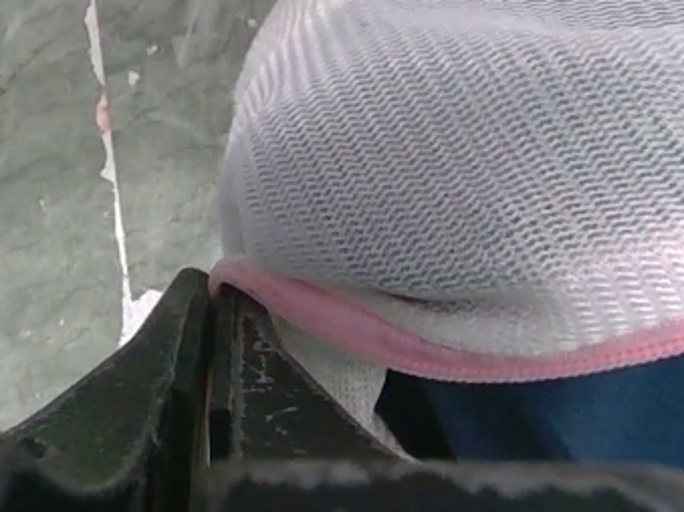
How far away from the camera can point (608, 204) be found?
101 mm

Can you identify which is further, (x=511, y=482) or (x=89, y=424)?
(x=89, y=424)

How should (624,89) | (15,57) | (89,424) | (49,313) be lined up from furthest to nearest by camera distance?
(49,313) → (15,57) → (624,89) → (89,424)

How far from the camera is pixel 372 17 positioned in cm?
11.5

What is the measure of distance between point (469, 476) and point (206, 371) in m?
0.069

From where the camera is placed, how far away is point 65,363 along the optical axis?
0.231m

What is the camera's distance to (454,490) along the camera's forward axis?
0.114ft

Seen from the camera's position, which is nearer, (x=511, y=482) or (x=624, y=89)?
(x=511, y=482)

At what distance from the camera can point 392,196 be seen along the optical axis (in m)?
0.112

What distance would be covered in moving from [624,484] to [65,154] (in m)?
0.201

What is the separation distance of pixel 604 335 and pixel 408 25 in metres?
0.046

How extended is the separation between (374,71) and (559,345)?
0.041m

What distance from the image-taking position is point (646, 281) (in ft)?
0.323

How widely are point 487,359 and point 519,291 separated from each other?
0.034 feet

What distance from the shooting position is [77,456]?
7.3 centimetres

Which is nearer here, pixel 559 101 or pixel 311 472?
pixel 311 472

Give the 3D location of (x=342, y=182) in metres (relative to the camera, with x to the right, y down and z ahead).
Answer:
(0.000, -0.010, 0.115)

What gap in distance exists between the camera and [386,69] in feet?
0.368

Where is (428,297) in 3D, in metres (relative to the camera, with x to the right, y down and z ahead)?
(0.011, 0.005, 0.114)

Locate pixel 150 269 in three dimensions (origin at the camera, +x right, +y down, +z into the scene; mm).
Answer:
(-53, 3, 235)

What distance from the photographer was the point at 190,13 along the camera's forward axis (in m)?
0.222

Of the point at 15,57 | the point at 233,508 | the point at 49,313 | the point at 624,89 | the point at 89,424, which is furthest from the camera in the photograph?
the point at 49,313
